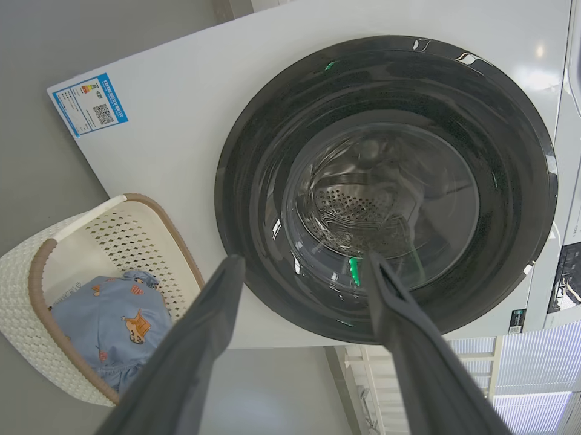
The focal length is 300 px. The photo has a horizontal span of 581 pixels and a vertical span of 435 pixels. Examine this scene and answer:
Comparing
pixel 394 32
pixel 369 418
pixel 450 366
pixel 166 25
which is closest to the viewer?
pixel 450 366

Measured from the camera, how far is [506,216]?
0.394m

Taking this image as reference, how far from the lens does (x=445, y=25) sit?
0.304m

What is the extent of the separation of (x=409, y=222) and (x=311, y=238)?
0.554 feet

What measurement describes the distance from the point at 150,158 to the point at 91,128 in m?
0.100

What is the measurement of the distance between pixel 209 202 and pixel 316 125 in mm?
217

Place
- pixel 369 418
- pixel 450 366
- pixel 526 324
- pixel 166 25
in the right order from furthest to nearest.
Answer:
1. pixel 369 418
2. pixel 166 25
3. pixel 526 324
4. pixel 450 366

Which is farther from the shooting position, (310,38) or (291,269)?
(291,269)

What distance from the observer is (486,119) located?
13.07 inches

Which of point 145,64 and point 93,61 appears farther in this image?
point 93,61

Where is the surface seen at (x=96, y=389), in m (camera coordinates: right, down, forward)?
(-0.235, 0.210, 0.375)

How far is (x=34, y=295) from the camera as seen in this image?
31.2 centimetres

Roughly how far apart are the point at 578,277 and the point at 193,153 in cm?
64.7

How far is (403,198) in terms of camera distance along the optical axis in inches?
18.40

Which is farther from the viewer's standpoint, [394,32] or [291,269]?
[291,269]

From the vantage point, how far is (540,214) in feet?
1.216

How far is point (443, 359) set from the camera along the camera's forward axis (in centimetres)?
6.6

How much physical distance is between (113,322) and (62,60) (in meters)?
0.436

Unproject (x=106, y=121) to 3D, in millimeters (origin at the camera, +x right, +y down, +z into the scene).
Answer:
(-273, -144, 458)

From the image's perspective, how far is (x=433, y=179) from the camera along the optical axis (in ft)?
1.406

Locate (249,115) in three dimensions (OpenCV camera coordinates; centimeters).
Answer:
(-5.1, -12.9, 38.0)

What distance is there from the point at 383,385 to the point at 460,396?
84.57 inches

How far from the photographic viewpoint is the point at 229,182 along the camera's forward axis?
43.2 centimetres
